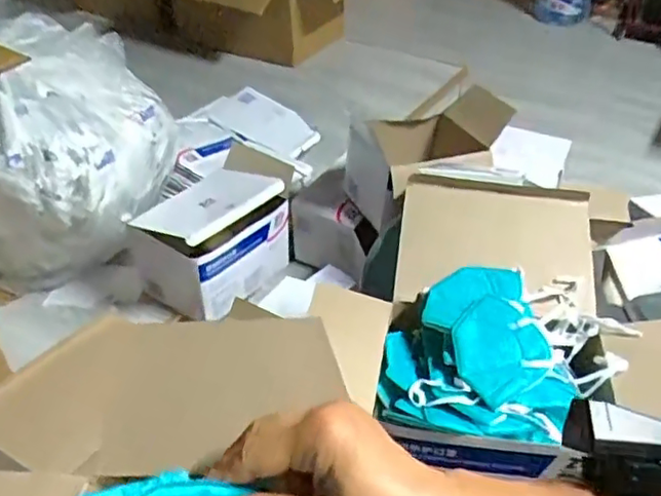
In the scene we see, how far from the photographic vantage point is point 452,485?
1.061 ft

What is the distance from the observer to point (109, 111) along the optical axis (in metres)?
1.16

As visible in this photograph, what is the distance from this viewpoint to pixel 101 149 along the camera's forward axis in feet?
3.62

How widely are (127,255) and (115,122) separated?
25.7 cm

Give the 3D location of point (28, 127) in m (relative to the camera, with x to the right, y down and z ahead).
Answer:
(-0.501, -0.199, 1.050)

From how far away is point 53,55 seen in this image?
111.8 centimetres

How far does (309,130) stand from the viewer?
5.348 ft

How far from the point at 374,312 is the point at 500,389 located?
18.4 cm

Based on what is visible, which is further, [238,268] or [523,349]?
[238,268]

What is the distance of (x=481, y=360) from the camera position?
2.171 ft

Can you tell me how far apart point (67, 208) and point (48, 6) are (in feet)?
5.19

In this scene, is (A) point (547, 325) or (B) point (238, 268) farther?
(B) point (238, 268)

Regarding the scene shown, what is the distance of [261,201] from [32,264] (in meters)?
0.45

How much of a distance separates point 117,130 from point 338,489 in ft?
3.26

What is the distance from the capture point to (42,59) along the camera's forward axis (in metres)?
1.10

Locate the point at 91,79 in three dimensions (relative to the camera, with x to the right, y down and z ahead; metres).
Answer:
(-0.438, -0.310, 1.161)

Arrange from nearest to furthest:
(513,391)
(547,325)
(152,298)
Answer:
(513,391)
(547,325)
(152,298)

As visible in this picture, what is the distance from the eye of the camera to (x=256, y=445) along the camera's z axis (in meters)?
0.33

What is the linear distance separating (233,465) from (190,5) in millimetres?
2081

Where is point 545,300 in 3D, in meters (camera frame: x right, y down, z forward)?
(0.266, 0.065, 0.754)

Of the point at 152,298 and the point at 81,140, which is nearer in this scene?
the point at 81,140

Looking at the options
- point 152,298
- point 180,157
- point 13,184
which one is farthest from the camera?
point 180,157

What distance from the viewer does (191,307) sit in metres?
1.25
